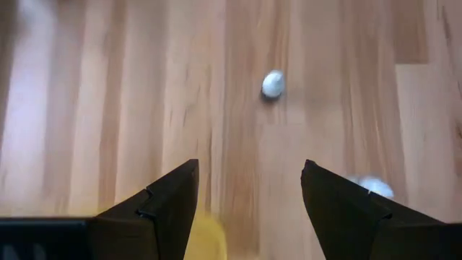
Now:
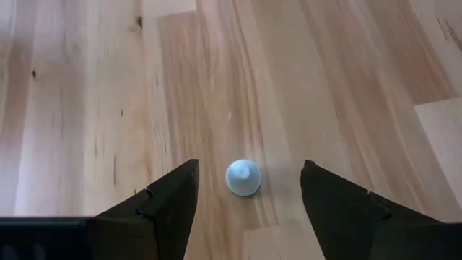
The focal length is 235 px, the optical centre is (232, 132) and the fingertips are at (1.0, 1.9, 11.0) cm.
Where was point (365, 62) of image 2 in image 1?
[372, 20]
